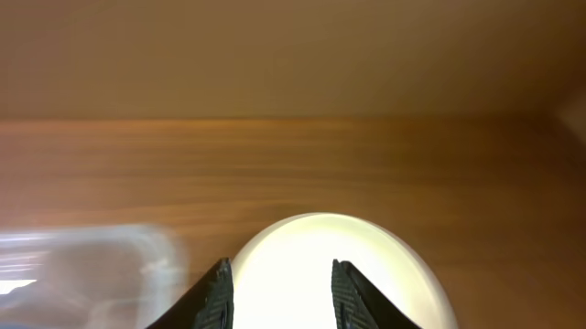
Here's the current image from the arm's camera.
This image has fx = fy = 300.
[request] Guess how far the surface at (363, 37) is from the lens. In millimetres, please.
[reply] 361 mm
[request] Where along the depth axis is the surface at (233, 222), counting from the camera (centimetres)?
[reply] 34.3 cm
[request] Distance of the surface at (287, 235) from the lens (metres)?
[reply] 0.312 m
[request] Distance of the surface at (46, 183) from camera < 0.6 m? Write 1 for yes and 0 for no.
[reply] 1
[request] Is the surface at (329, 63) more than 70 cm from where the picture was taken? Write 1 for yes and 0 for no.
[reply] 0
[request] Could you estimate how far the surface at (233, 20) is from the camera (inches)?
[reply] 12.5 in
